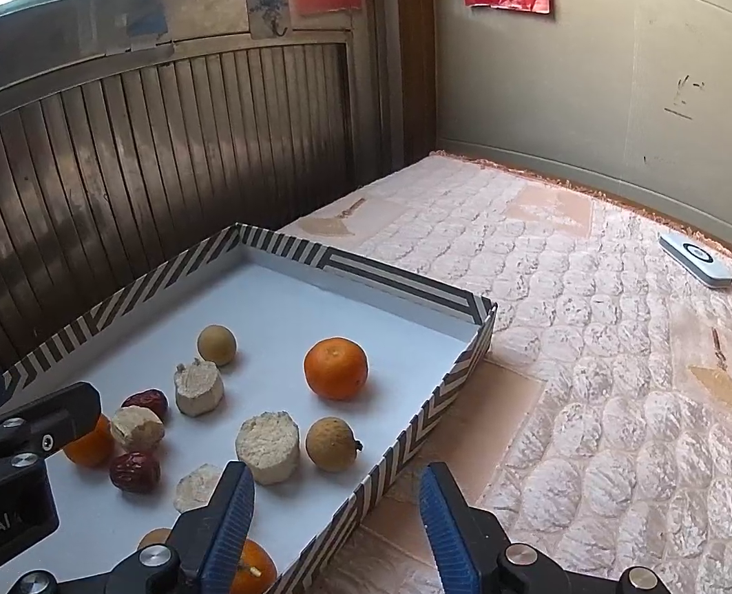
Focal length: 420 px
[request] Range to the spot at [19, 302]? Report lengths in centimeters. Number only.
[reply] 29.5
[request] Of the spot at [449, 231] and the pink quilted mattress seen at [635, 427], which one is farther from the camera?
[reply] spot at [449, 231]
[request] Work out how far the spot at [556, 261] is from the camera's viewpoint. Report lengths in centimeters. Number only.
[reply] 36.7
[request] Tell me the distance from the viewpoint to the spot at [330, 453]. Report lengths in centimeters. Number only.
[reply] 17.8
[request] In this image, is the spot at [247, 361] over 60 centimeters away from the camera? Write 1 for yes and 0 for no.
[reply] 0
